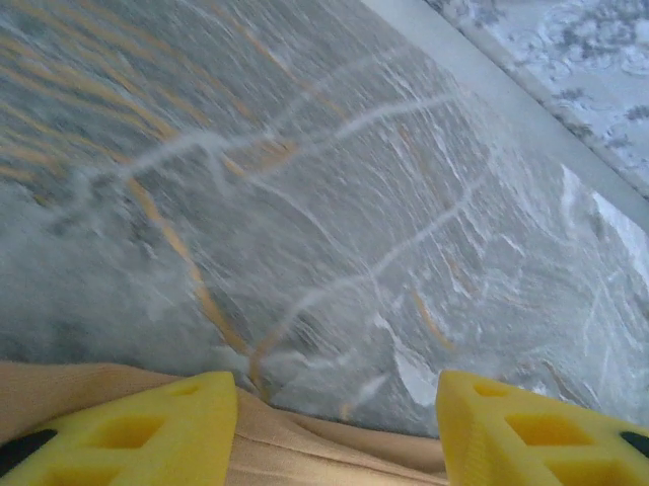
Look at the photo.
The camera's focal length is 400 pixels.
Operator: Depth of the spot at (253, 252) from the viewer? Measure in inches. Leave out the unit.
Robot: 3.9
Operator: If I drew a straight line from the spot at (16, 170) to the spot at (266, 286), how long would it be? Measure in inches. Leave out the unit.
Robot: 2.2
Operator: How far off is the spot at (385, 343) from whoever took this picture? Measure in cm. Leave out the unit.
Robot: 12.3
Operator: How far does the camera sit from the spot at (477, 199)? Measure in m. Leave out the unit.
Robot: 0.143
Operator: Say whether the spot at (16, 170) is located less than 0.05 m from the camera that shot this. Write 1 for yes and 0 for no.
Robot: 0
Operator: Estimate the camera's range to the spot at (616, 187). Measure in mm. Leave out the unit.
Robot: 219
